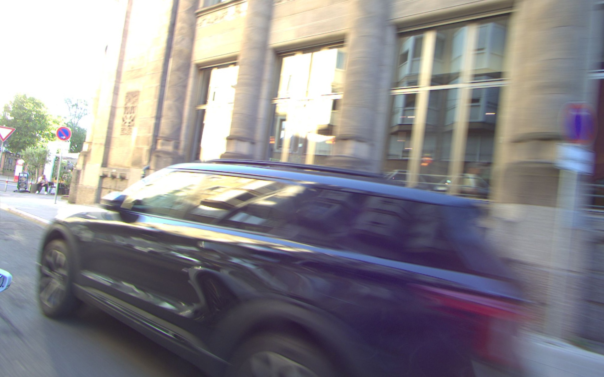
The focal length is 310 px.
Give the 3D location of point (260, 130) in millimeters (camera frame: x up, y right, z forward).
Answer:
(1749, -1186, 8492)

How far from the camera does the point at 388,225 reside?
5.62 feet

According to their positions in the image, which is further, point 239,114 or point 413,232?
point 239,114

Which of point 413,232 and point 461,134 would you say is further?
point 461,134

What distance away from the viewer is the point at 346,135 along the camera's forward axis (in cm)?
649

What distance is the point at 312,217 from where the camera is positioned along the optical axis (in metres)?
1.90

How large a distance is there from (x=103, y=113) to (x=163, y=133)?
394 centimetres

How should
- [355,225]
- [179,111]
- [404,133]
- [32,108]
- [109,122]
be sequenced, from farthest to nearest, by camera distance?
[32,108]
[109,122]
[179,111]
[404,133]
[355,225]

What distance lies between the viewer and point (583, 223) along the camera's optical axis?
4.53 metres

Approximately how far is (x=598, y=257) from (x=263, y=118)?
7.36m

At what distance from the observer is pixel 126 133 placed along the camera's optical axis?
1138 centimetres

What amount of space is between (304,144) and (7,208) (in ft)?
53.3

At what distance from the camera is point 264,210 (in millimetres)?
2095

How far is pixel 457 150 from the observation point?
6061 mm

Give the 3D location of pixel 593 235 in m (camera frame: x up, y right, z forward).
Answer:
(-0.55, 4.30, 4.59)

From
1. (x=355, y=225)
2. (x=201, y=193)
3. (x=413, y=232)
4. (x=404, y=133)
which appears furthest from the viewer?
(x=404, y=133)

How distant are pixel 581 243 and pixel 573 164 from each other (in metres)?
1.07

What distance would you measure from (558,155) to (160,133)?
10.2 metres

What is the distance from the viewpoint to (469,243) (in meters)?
1.54

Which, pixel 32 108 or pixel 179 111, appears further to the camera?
pixel 32 108

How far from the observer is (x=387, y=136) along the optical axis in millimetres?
6877

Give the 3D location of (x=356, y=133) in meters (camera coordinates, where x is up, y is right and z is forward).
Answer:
(1.27, 1.12, 6.48)

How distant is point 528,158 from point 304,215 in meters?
4.64
